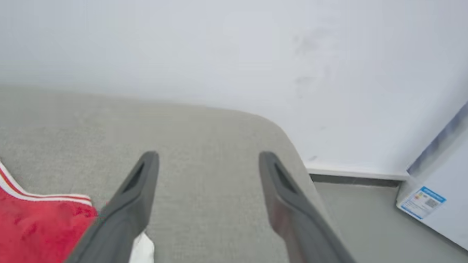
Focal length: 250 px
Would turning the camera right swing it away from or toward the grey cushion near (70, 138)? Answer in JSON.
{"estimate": "away from"}
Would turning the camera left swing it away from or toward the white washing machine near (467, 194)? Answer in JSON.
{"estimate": "away from"}
